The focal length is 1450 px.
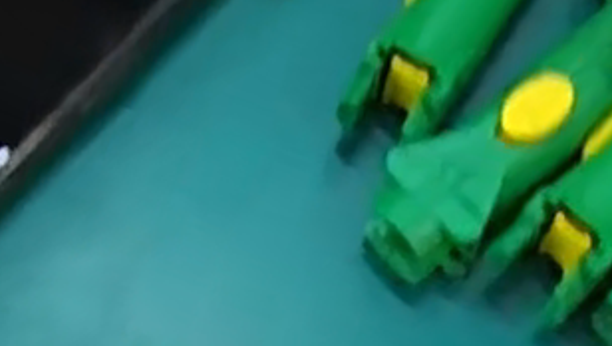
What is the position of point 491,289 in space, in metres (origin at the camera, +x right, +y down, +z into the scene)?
(0.036, 0.023, 0.290)

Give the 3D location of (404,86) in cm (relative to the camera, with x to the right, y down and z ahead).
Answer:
(1.9, -1.7, 28.8)

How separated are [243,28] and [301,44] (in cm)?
1.3

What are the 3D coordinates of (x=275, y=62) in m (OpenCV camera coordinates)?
(-0.007, -0.023, 0.306)

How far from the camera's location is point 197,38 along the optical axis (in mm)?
305

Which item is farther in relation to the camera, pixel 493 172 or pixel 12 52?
pixel 12 52

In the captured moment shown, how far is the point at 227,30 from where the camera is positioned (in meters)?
0.307

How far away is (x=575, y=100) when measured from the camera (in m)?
0.289

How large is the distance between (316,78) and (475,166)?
0.145 feet

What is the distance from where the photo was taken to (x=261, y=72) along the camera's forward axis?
0.304 m

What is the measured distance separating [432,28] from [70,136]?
7.6 cm

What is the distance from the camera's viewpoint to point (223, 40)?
30.6 centimetres

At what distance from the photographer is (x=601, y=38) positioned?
0.293 m

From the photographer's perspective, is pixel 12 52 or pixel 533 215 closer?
pixel 533 215

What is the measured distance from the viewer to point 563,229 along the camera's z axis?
0.902 feet

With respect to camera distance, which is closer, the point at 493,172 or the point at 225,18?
the point at 493,172

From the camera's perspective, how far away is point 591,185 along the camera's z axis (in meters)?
0.280

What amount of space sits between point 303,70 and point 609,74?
63 mm

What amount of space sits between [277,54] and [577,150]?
6.6 centimetres

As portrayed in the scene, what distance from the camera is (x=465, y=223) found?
0.273 meters
